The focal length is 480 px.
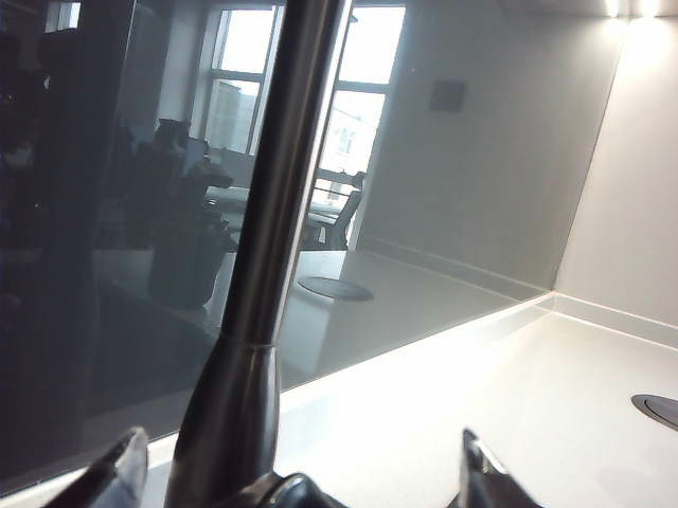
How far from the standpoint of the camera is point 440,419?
49.0 cm

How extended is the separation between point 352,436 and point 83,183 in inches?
12.02

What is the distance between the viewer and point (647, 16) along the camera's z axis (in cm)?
113.8

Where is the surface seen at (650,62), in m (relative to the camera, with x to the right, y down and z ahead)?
(0.715, -0.455, 1.137)

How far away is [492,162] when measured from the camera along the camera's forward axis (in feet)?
2.078

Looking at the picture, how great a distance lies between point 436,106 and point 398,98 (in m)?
0.076

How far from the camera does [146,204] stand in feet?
0.756

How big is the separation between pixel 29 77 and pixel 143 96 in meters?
0.047

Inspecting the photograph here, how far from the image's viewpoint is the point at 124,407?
0.249m

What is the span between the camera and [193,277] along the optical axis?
267mm

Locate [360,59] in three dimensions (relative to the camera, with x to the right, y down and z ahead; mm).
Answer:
(9, -142, 349)

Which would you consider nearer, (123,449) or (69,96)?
(123,449)

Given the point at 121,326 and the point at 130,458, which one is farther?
the point at 121,326

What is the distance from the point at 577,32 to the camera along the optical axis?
0.810m

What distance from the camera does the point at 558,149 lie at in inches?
35.73

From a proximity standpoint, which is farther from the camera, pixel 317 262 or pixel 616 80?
pixel 616 80

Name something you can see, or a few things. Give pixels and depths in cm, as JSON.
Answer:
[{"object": "faucet stem", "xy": [264, 264], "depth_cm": 18.5}, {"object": "round dark insert", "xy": [656, 407], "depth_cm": 66.6}]

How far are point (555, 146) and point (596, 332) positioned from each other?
1.639 feet
